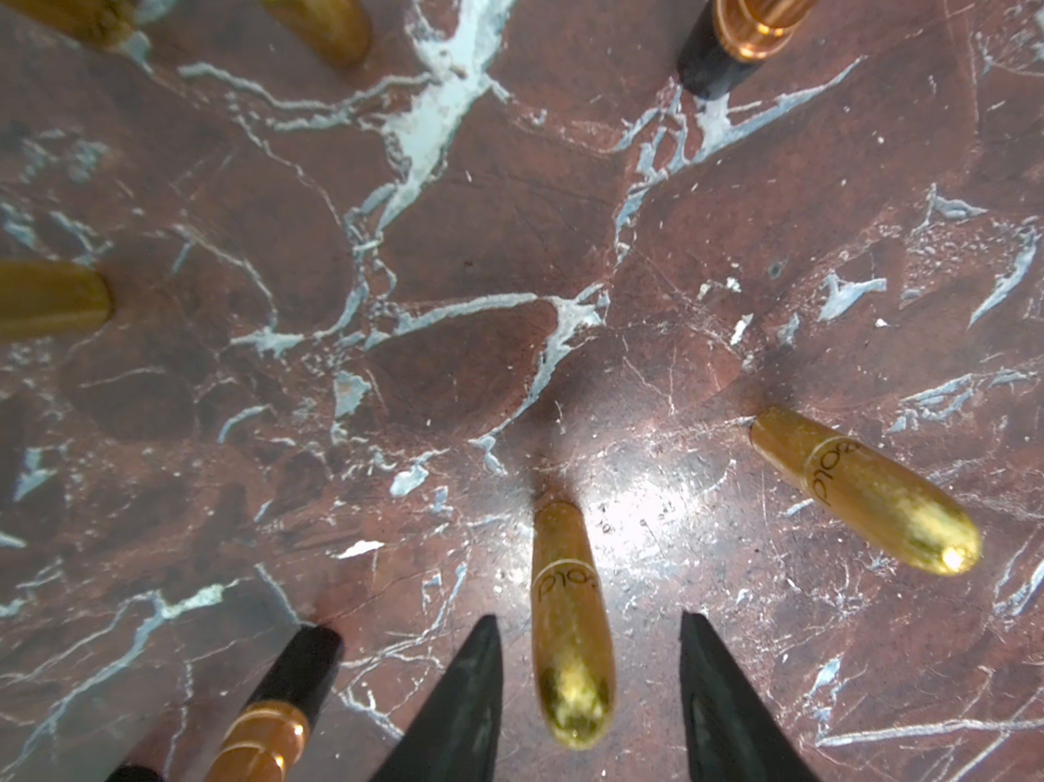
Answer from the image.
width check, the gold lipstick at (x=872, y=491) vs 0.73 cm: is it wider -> yep
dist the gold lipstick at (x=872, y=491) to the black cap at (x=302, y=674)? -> 16.6 cm
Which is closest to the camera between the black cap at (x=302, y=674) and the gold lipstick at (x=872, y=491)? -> the gold lipstick
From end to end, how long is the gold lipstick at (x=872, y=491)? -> 7.0 cm
